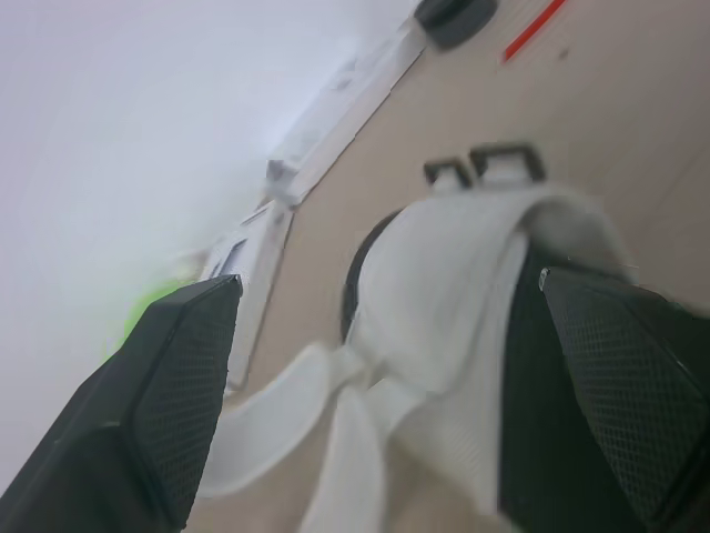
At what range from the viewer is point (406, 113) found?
14.89 inches

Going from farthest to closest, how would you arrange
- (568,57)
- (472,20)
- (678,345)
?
1. (472,20)
2. (568,57)
3. (678,345)

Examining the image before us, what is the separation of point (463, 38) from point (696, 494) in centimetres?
37.6

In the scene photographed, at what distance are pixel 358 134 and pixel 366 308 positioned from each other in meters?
0.29

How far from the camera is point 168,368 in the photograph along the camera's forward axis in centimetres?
6.5

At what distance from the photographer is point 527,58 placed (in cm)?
29.0

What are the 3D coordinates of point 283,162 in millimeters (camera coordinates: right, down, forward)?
(-74, -104, 454)

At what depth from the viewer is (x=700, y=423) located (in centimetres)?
5.7

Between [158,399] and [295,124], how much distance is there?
451 mm

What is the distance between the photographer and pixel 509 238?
0.405ft

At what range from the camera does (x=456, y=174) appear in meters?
0.18

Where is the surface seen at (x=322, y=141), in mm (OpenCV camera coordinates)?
(-30, -114, 411)

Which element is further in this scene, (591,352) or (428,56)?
(428,56)

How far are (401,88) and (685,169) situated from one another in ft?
0.98

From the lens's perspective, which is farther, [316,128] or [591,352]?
[316,128]

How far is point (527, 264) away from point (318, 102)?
408mm

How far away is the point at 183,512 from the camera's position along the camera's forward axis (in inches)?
2.72

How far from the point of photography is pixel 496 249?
4.98 inches

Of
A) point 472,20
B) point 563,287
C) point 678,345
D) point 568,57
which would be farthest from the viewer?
point 472,20

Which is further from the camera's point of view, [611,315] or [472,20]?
[472,20]

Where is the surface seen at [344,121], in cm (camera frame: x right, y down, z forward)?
(-0.9, -13.3, 41.2)

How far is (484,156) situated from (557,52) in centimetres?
15.5

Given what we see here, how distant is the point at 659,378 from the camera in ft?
0.21
